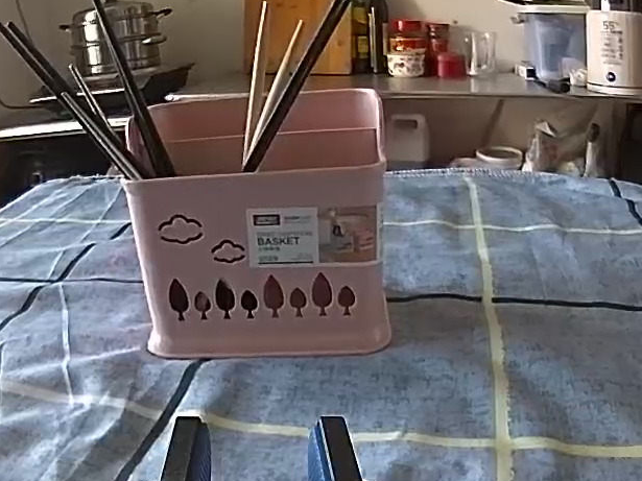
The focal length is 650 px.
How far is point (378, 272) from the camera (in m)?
0.359
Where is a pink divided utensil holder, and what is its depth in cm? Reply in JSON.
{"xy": [255, 266], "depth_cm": 36.1}
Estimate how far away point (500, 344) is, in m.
0.350
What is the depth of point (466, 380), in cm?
32.2
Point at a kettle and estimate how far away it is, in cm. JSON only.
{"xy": [620, 40], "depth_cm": 109.8}
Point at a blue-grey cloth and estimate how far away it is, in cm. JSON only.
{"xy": [591, 407], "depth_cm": 28.5}
